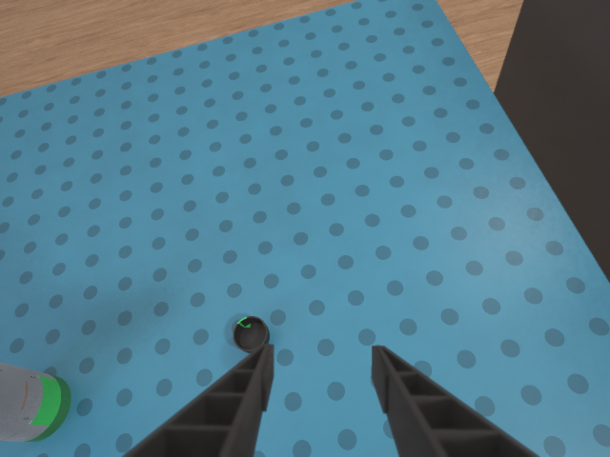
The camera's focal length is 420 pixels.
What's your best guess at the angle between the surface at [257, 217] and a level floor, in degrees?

0

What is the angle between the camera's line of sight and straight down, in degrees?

29

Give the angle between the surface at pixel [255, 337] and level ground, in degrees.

0

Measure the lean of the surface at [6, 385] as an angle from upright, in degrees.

0

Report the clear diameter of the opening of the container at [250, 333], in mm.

30

